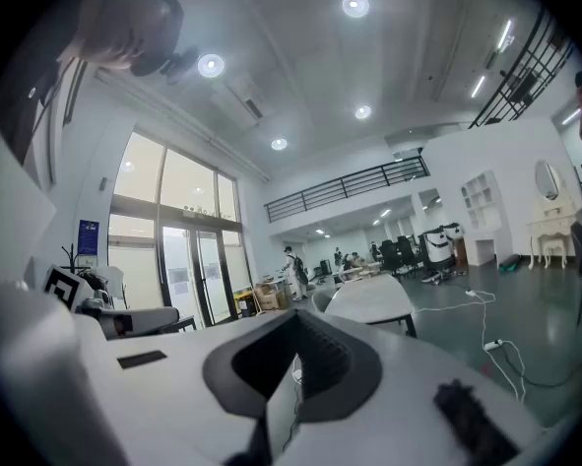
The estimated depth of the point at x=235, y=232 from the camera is 4.410 metres.
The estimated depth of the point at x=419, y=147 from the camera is 3.792 metres.
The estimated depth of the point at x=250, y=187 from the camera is 5.093 metres.
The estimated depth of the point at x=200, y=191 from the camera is 3.578 metres.
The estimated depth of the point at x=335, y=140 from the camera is 4.725 metres.
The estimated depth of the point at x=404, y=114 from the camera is 3.501 metres.
